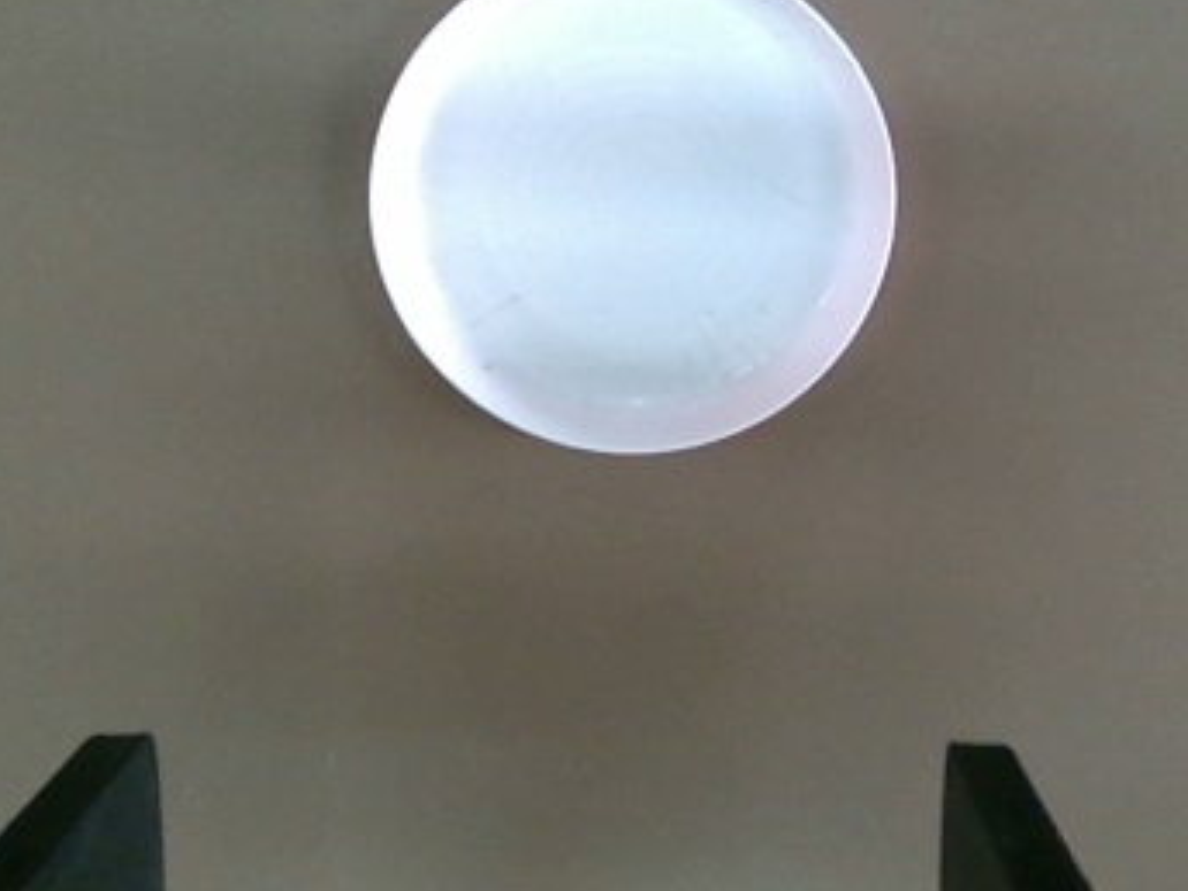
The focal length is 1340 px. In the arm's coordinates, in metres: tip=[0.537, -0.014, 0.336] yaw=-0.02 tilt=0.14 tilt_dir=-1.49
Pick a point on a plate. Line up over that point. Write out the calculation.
Plate: at (630, 198)
Spot straight below the gripper: (598, 222)
Offset right in the image ~ 0.012 m
Offset up in the image ~ 0.008 m
Image right, in the arm's axes = (cos(yaw), sin(yaw)) = (cos(-0.02), sin(-0.02)) = (1.000, -0.020)
Image up, in the arm's axes = (-sin(yaw), cos(yaw)) = (0.020, 1.000)
Move = offset right * image right + offset up * image up = 0.012 * (1.000, -0.020) + 0.008 * (0.020, 1.000) = (0.012, 0.008) m
Goal = tip + move = (0.537, -0.014) + (0.012, 0.008) = (0.549, -0.006) m
Length of the move = sqrt(0.012**2 + 0.008**2) = 0.014 m
Lined up already (within 0.02 m)? 0.014 < 0.02, so yes
